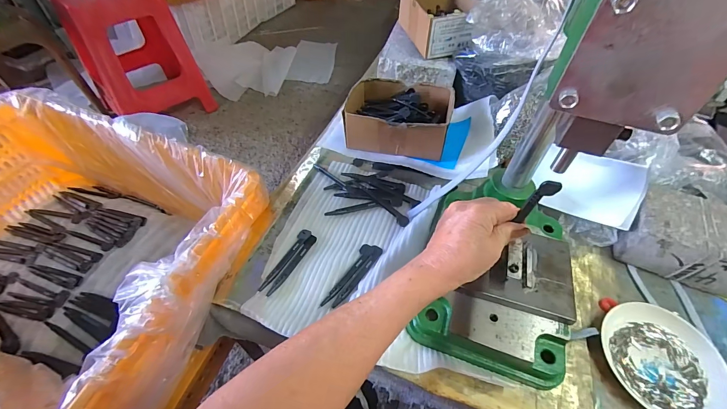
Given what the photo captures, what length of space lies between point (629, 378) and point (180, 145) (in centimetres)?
61.2

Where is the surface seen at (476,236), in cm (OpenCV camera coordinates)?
(10.1, 2.9, 30.0)

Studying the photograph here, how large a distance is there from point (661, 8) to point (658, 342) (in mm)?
369

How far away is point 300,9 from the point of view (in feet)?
6.48

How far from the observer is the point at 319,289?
1.295ft

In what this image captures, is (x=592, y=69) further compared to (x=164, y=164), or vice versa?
(x=164, y=164)

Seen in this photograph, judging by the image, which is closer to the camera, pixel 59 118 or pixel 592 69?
pixel 592 69

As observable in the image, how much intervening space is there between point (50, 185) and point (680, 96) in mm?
869

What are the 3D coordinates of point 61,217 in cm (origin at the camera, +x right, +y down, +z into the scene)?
(-53.4, 2.2, 58.8)

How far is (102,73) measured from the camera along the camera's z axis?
3.383ft

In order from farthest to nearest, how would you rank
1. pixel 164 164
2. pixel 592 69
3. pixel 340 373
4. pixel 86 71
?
1. pixel 86 71
2. pixel 164 164
3. pixel 340 373
4. pixel 592 69

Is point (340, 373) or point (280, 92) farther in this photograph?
point (280, 92)

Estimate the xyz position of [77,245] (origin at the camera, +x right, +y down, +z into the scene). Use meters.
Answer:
(-0.474, 0.067, 0.550)

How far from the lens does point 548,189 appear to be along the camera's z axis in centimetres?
29.0

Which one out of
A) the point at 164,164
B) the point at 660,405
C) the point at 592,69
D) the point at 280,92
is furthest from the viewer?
the point at 280,92

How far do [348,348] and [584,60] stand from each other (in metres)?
0.25

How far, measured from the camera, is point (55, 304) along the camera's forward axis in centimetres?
49.1

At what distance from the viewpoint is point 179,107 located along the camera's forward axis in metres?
1.37

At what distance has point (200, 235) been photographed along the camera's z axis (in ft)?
1.30

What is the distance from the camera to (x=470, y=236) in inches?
11.78

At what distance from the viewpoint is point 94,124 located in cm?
50.1

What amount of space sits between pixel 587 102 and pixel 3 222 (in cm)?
83.7

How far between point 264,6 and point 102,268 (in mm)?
1688
